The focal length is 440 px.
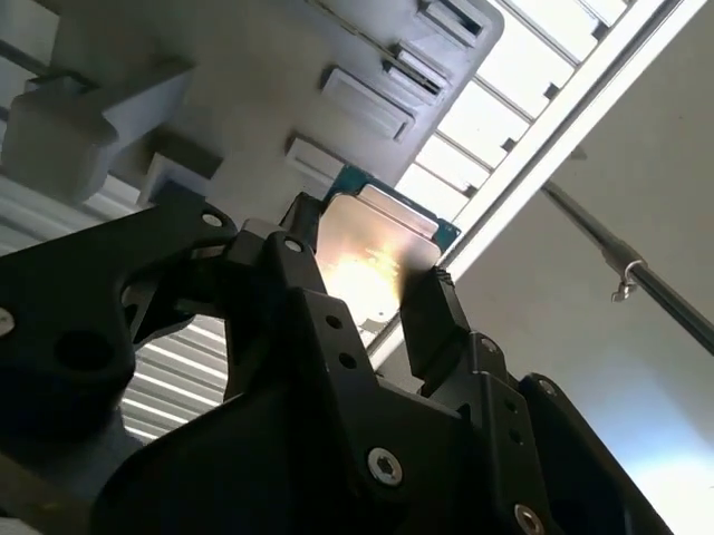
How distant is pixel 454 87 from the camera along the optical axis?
26.8cm

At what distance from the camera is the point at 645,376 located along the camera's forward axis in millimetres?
1645

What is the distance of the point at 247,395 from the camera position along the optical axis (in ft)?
0.246

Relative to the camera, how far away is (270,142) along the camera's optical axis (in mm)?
285

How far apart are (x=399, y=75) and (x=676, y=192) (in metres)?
1.323

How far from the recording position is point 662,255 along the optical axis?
4.416 feet

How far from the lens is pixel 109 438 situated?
0.063 m

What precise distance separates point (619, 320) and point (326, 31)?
1.569 meters

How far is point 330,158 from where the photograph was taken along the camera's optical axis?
28.3 cm

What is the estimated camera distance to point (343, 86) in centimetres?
25.9

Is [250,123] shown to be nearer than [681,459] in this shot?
Yes

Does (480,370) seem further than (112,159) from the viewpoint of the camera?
No

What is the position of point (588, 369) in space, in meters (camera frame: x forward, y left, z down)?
(1.612, -0.855, 0.379)

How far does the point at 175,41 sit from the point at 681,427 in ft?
7.531

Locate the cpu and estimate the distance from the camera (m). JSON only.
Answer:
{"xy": [375, 251], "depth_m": 0.141}

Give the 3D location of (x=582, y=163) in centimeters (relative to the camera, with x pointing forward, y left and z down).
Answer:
(117.3, -60.7, -27.7)

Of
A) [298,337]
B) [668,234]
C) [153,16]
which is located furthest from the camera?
[668,234]
